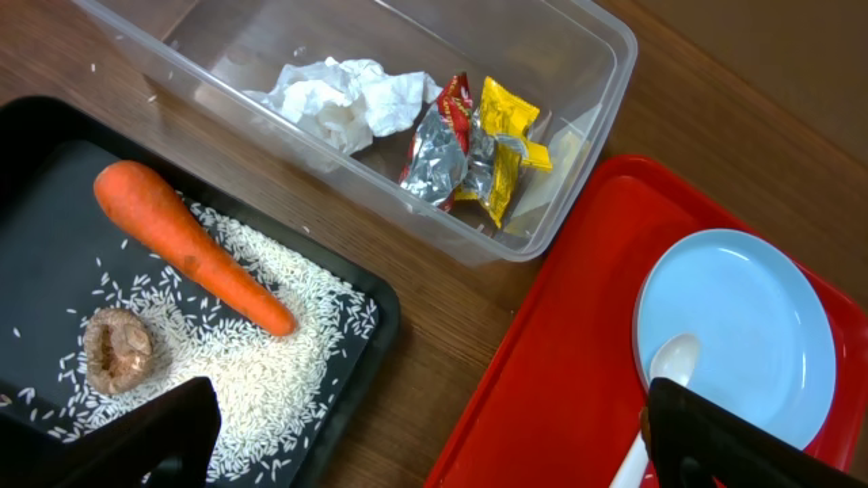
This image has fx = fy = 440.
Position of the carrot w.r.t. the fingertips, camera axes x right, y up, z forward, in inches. (-6.9, 2.3, 6.6)
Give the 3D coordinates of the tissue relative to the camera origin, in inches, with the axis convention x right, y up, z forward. (-2.2, 3.6, 11.2)
